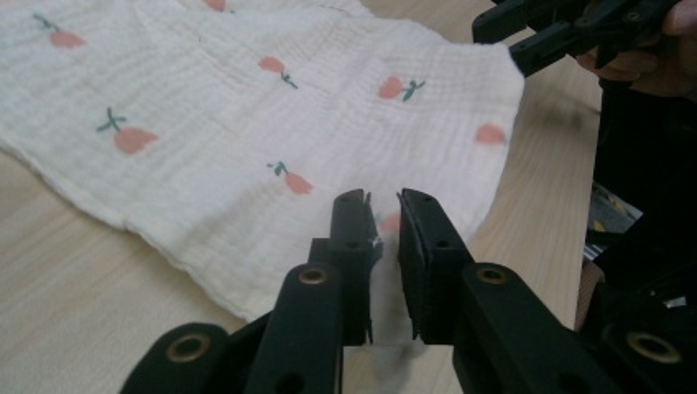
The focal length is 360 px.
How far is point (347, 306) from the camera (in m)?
0.08
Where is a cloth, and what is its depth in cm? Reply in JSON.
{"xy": [247, 123], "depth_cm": 20.1}
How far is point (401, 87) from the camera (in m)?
0.23
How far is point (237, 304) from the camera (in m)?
0.14
